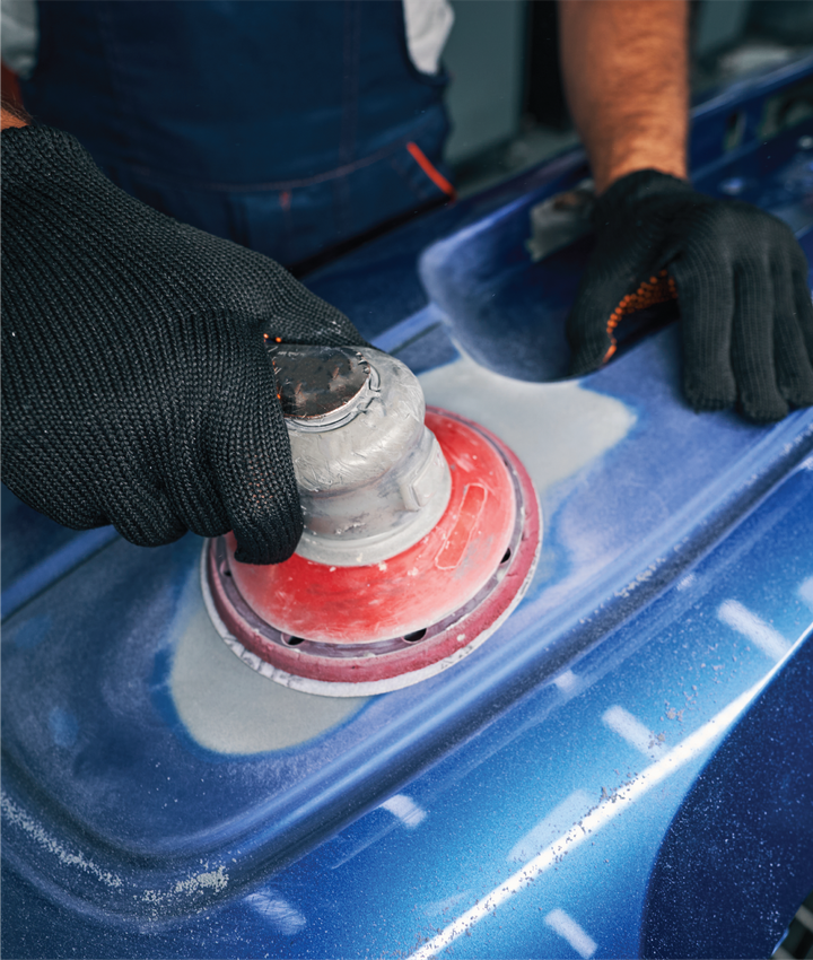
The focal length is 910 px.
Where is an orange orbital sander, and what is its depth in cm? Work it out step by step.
Pixel: (378, 535)
Edges: (328, 695), (416, 380)
Size in the image = √((416 - 328)² + (695 - 380)²) = 327 px
Actual size ≈ 14.0 cm
Distance from the camera = focal length · actual size / size in the image = 910 · 14.0 / 327 = 39.0 cm
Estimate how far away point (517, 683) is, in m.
0.383
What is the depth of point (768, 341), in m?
0.461
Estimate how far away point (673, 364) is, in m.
0.471
